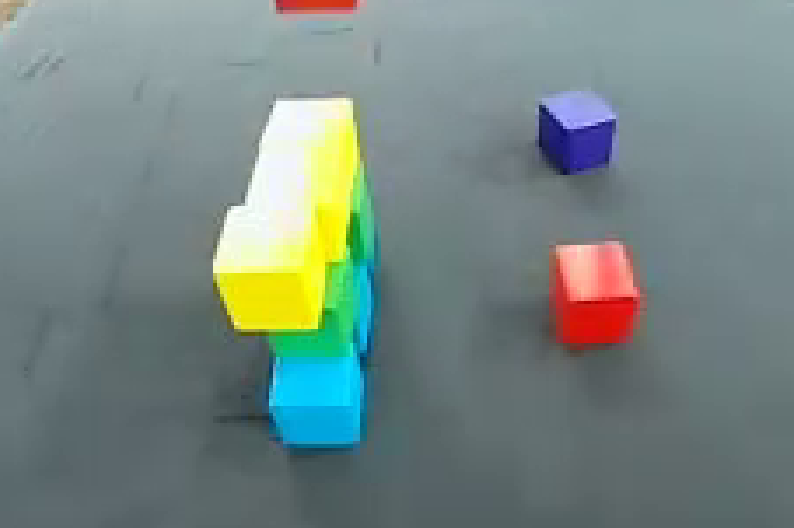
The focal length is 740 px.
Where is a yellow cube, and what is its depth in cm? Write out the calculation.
Position in the image: (264, 253)
Edges: (269, 211), (269, 330)
Size in pixels = 330 − 211 = 119 px
True size ≈ 3.9 cm
Depth = focal length × true size / size in pixels = 740 × 3.9 / 119 = 24.3 cm
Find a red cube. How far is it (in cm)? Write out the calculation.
Position in the image: (592, 277)
Edges: (596, 243), (596, 344)
Size in pixels = 344 − 243 = 101 px
True size ≈ 4.3 cm
Depth = focal length × true size / size in pixels = 740 × 4.3 / 101 = 31.5 cm
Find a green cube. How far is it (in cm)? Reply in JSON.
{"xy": [334, 333], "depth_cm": 26.4}
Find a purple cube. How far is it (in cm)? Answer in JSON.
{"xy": [575, 120], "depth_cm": 35.9}
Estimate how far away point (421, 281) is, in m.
0.337
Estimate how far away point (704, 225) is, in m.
0.355
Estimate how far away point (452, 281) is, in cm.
33.6
